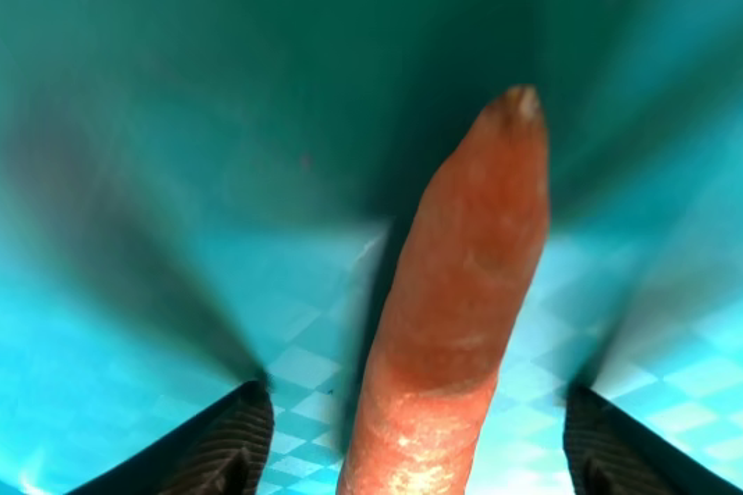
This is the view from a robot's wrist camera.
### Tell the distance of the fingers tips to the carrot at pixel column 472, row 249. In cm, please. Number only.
6

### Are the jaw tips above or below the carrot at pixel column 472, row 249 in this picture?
below

